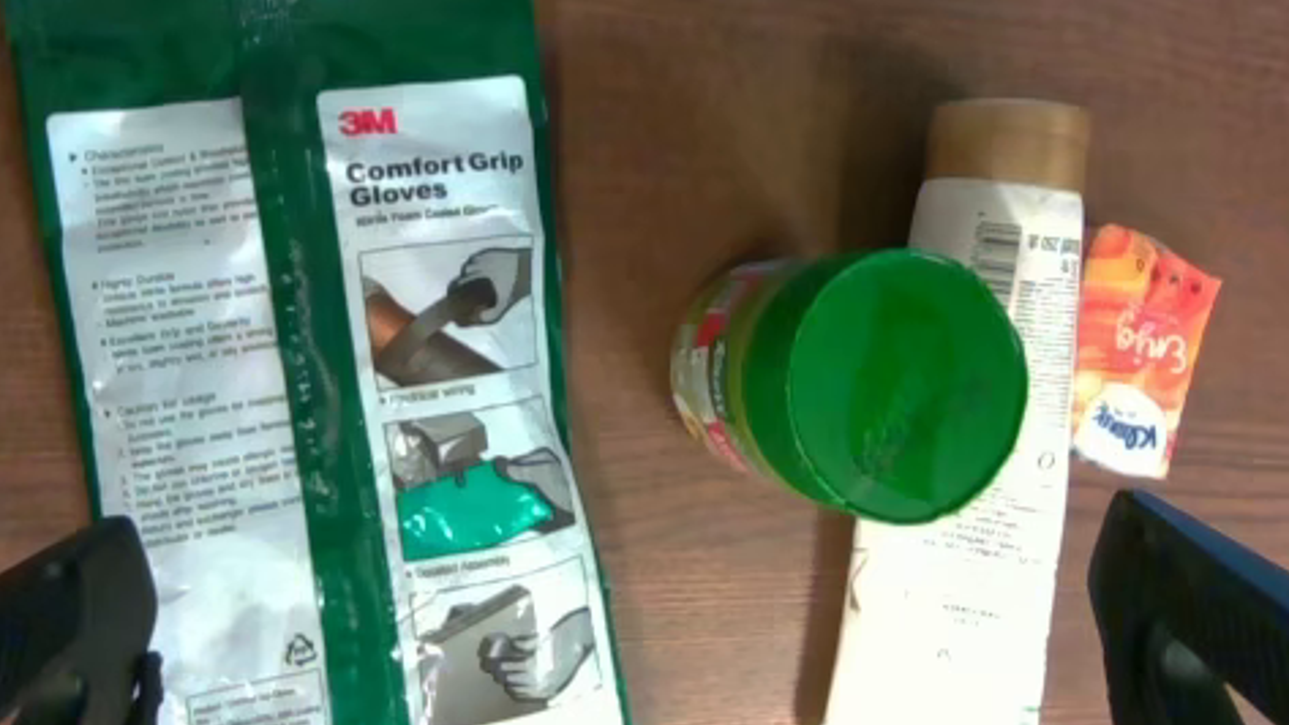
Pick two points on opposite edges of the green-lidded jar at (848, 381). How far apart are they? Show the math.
Physical size ≈ 5.8 cm
Opposite edges: (848, 257), (848, 511)
Size in pixels = 511 − 257 = 254 px
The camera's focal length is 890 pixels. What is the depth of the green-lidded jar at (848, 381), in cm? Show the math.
Depth = focal length × physical size / size in pixels = 890 × 5.8 / 254 = 20.3 cm
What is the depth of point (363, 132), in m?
0.25
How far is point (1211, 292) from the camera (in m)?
0.31
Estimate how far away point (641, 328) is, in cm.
28.1
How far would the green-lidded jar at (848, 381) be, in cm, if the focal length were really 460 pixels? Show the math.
Depth = focal length × physical size / size in pixels = 460 × 5.8 / 254 = 10.5 cm
